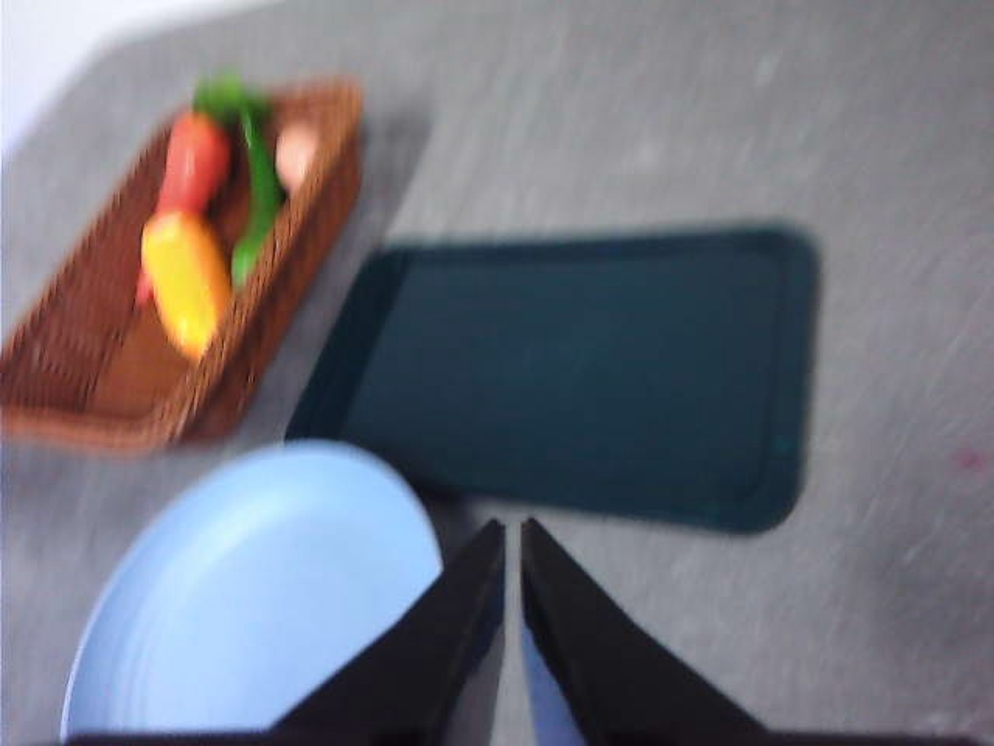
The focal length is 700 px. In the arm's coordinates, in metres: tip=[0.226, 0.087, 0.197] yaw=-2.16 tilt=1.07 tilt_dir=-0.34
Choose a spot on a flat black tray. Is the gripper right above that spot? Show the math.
Flat black tray: pixel (583, 375)
Spot straight below the gripper: (708, 725)
Error right in the picture: about -0.033 m
Error up in the picture: about 0.155 m
Picture right, in the arm's axes = (cos(yaw), sin(yaw)) = (cos(-2.16), sin(-2.16)) = (-0.556, -0.831)
Picture up, in the arm's axes = (-sin(yaw), cos(yaw)) = (0.831, -0.556)
Move = error right * picture right + error up * picture up = -0.033 * (-0.556, -0.831) + 0.155 * (0.831, -0.556) = (0.147, -0.059) m
New position = tip + move = (0.226, 0.087) + (0.147, -0.059) = (0.373, 0.028) m
Distance to move = sqrt(0.147^2 + (-0.059)^2) = 0.158 m
Lined up (within 0.02 m)? 0.158 >= 0.02, so no
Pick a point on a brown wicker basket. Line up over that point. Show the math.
Brown wicker basket: pixel (93, 366)
Spot straight below the gripper: (708, 725)
Error right in the picture: about -0.354 m
Error up in the picture: about 0.230 m
Picture right, in the arm's axes = (cos(yaw), sin(yaw)) = (cos(-2.16), sin(-2.16)) = (-0.556, -0.831)
Picture up, in the arm's axes = (-sin(yaw), cos(yaw)) = (0.831, -0.556)
Move = error right * picture right + error up * picture up = -0.354 * (-0.556, -0.831) + 0.230 * (0.831, -0.556) = (0.388, 0.166) m
New position = tip + move = (0.226, 0.087) + (0.388, 0.166) = (0.614, 0.253) m
Distance to move = sqrt(0.388^2 + 0.166^2) = 0.422 m
Lined up before moving (within 0.02 m)? 0.422 >= 0.02, so no
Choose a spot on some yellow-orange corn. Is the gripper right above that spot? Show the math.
Yellow-orange corn: pixel (184, 280)
Spot straight below the gripper: (708, 725)
Error right in the picture: about -0.268 m
Error up in the picture: about 0.257 m
Picture right, in the arm's axes = (cos(yaw), sin(yaw)) = (cos(-2.16), sin(-2.16)) = (-0.556, -0.831)
Picture up, in the arm's axes = (-sin(yaw), cos(yaw)) = (0.831, -0.556)
Move = error right * picture right + error up * picture up = -0.268 * (-0.556, -0.831) + 0.257 * (0.831, -0.556) = (0.363, 0.080) m
New position = tip + move = (0.226, 0.087) + (0.363, 0.080) = (0.589, 0.167) m
Distance to move = sqrt(0.363^2 + 0.080^2) = 0.372 m
Lined up (within 0.02 m)? 0.372 >= 0.02, so no
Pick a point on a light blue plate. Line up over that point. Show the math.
Light blue plate: pixel (250, 583)
Spot straight below the gripper: (708, 725)
Error right in the picture: about -0.217 m
Error up in the picture: about 0.078 m
Picture right, in the arm's axes = (cos(yaw), sin(yaw)) = (cos(-2.16), sin(-2.16)) = (-0.556, -0.831)
Picture up, in the arm's axes = (-sin(yaw), cos(yaw)) = (0.831, -0.556)
Move = error right * picture right + error up * picture up = -0.217 * (-0.556, -0.831) + 0.078 * (0.831, -0.556) = (0.185, 0.137) m
New position = tip + move = (0.226, 0.087) + (0.185, 0.137) = (0.411, 0.224) m
Distance to move = sqrt(0.185^2 + 0.137^2) = 0.230 m
Lined up before moving (within 0.02 m)? 0.230 >= 0.02, so no
